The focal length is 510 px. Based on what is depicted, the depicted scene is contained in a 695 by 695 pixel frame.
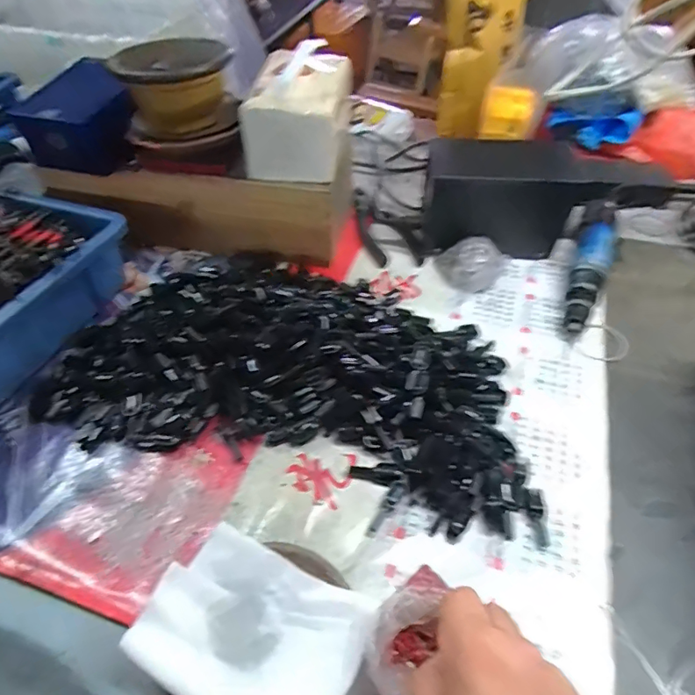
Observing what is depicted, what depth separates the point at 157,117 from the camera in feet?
1.78

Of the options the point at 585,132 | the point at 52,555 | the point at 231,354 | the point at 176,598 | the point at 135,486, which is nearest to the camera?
the point at 176,598

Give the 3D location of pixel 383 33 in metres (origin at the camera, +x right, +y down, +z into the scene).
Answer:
(0.164, -1.446, 2.335)

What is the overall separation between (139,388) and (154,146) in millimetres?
248

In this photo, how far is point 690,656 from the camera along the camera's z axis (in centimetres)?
31.5

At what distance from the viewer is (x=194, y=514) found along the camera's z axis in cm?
37.9

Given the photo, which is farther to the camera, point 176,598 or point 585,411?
point 585,411

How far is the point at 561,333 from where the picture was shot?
1.650 feet

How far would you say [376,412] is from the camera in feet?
1.37

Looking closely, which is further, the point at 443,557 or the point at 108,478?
the point at 108,478

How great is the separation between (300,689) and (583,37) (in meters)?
0.87

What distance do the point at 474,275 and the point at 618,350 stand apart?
0.16 meters

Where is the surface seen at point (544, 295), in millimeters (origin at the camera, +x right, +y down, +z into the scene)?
(214, -57, 551)

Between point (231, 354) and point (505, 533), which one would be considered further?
point (231, 354)

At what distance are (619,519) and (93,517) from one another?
392 mm

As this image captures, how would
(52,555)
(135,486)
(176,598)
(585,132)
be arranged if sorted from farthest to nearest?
(585,132) → (135,486) → (52,555) → (176,598)

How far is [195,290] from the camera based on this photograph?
504 mm

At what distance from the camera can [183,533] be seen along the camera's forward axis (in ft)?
1.21

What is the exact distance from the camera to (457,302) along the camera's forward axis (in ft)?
1.78

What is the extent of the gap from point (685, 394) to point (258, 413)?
0.38 meters

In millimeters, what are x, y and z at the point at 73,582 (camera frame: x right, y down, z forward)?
(-187, 160, 346)

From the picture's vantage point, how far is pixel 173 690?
0.29 meters

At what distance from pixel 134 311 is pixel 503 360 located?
14.79 inches
